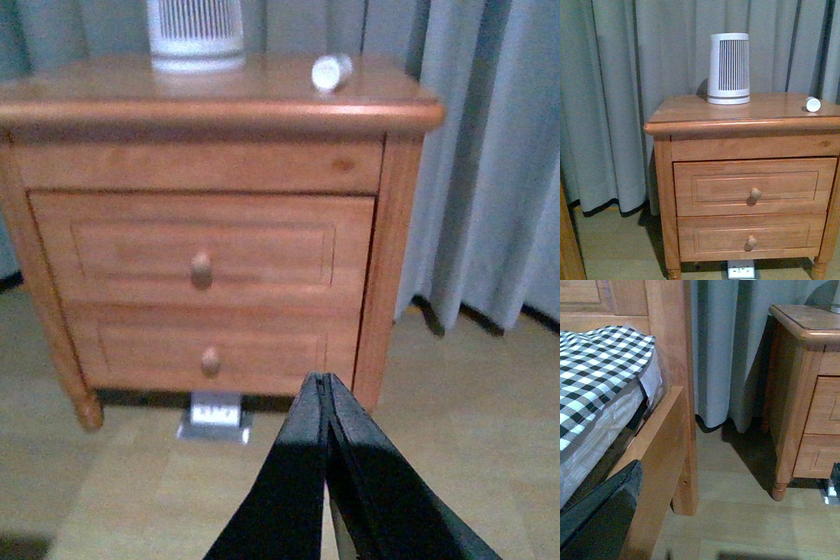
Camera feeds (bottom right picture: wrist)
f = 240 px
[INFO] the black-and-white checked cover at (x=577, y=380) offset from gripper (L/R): 14.4 cm left
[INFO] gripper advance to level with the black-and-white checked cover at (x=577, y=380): 14.5 cm
